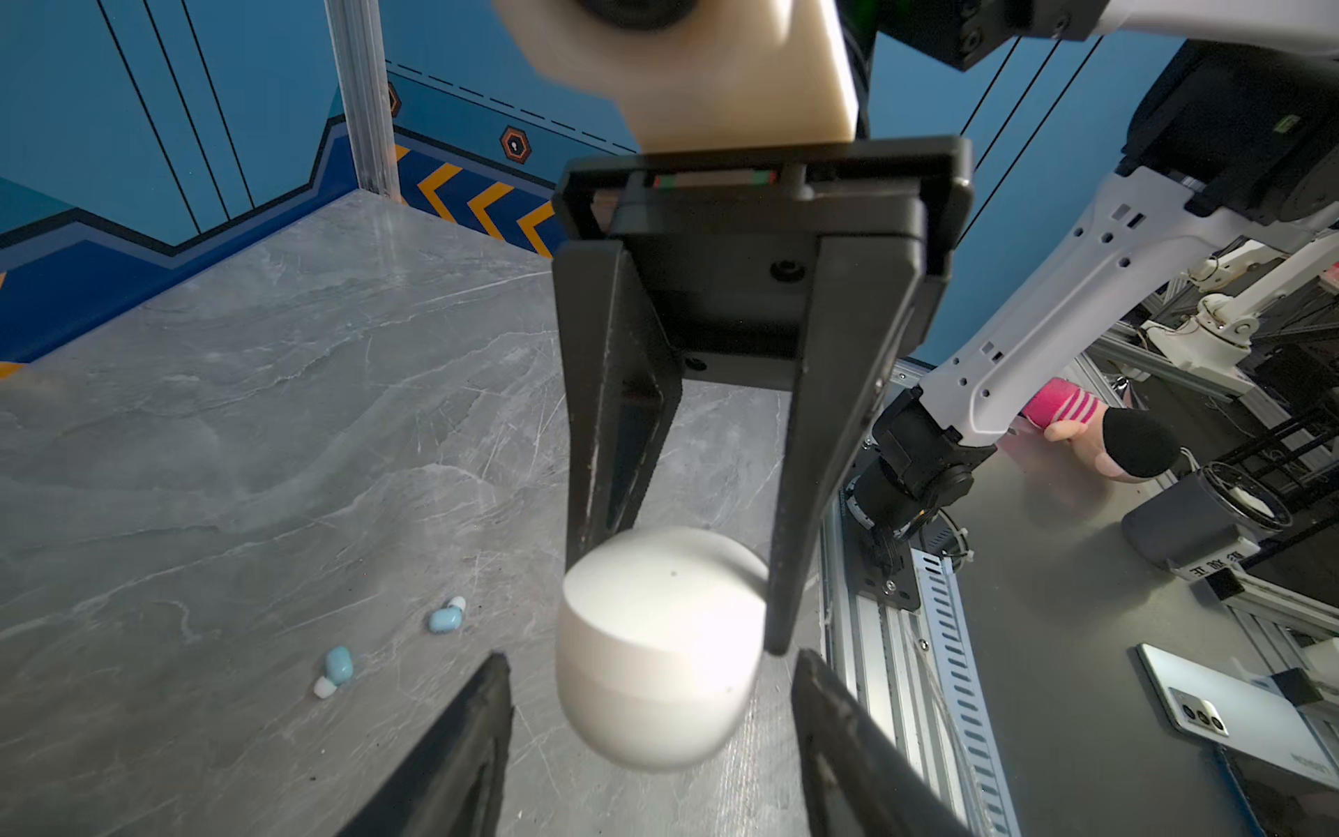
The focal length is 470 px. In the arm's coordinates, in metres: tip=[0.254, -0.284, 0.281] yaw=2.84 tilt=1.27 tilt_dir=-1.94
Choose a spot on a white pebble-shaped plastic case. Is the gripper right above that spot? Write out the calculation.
White pebble-shaped plastic case: at (662, 612)
Going straight down, the gripper lands at: (648, 681)
Offset right in the image ≈ -0.003 m
Offset up in the image ≈ 0.005 m
Image right, in the arm's axes = (cos(yaw), sin(yaw)) = (cos(2.84), sin(2.84)) = (-0.955, 0.297)
Image up, in the arm's axes = (-sin(yaw), cos(yaw)) = (-0.297, -0.955)
Move = offset right · image right + offset up · image up = -0.003 · (-0.955, 0.297) + 0.005 · (-0.297, -0.955) = (0.001, -0.006) m
Target = tip + move = (0.254, -0.284) + (0.001, -0.006) = (0.255, -0.290) m
Distance to move = √(0.001² + (-0.006)²) = 0.006 m
Lined up (within 0.02 m)? 0.006 < 0.02, so yes
